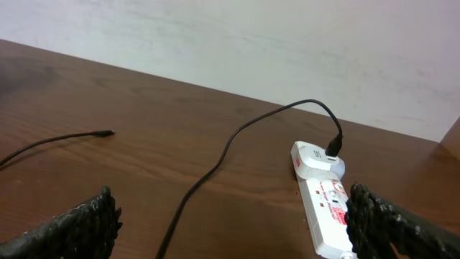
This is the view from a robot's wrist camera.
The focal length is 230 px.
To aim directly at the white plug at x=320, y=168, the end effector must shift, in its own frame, down.
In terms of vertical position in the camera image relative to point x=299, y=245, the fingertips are further up.
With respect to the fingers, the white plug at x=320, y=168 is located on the right.
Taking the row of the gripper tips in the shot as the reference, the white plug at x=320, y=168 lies above it.
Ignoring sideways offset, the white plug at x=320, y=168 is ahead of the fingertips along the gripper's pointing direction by 213 millimeters.
